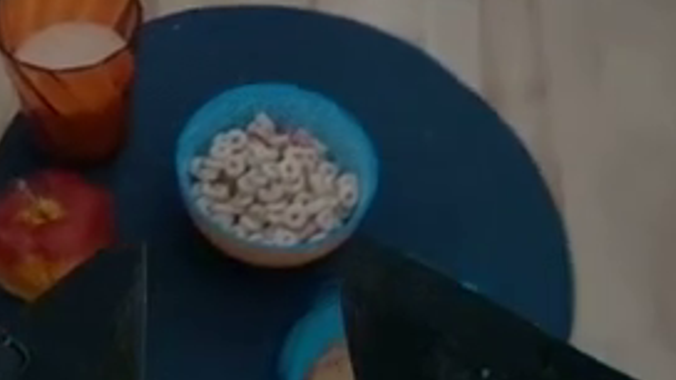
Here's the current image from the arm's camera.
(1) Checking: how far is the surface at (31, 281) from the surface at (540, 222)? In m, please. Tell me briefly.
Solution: Somewhere around 0.331 metres.
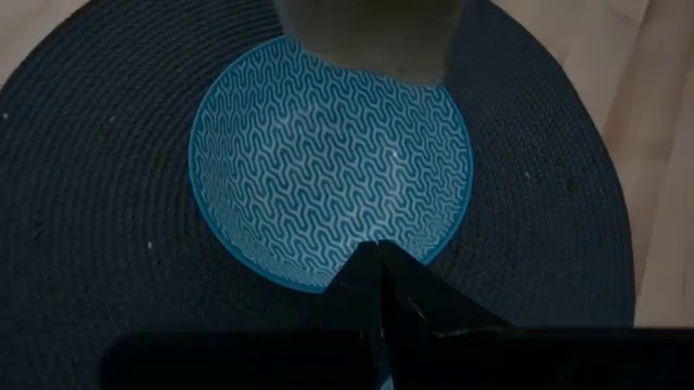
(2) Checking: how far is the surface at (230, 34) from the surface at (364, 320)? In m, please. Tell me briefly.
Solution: Somewhere around 0.217 metres.
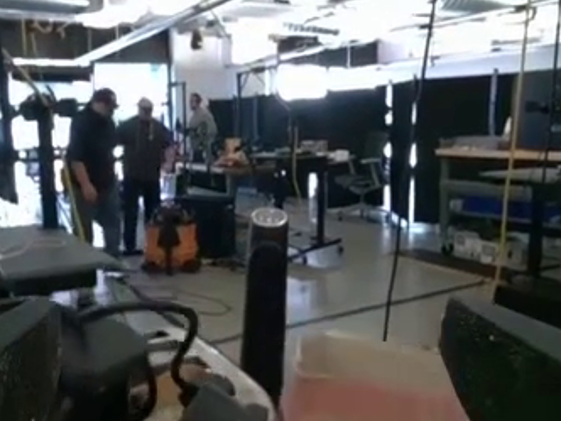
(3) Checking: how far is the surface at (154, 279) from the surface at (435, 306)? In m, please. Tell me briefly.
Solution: Somewhere around 2.116 metres.
